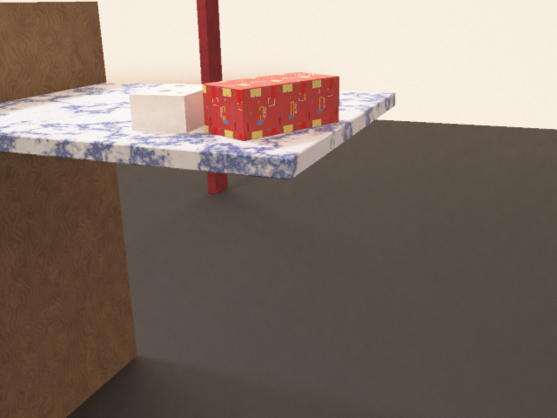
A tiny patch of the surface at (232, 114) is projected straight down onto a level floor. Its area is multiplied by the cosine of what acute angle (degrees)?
90 deg

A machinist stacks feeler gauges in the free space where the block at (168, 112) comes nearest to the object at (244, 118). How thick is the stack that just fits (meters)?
0.025 metres

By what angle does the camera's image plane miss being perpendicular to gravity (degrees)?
71 deg

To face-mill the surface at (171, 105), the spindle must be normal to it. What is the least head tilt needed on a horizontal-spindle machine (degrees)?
0 deg

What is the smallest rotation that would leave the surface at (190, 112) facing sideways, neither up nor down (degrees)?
0 deg

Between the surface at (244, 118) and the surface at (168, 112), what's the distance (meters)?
0.143 metres

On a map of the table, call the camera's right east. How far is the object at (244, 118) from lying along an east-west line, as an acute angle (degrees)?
42 deg

